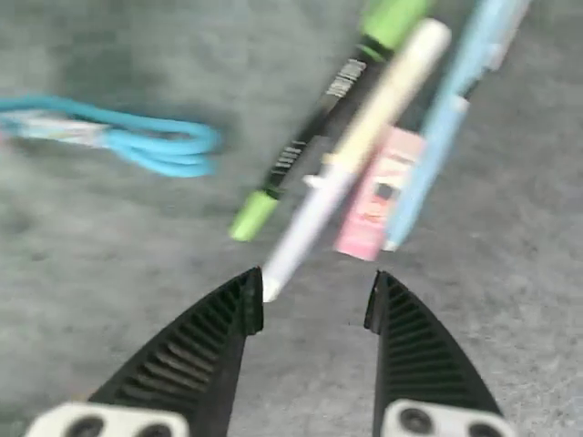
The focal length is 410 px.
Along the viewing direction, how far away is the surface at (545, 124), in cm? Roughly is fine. Approx. 18 cm
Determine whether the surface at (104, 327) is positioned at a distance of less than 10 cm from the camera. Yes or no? No
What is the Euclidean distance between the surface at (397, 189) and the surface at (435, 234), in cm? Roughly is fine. Approx. 4 cm
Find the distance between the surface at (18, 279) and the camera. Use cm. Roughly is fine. Approx. 21 cm
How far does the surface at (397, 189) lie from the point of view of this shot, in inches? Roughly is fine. Approx. 7 in
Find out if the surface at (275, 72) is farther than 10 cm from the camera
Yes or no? Yes
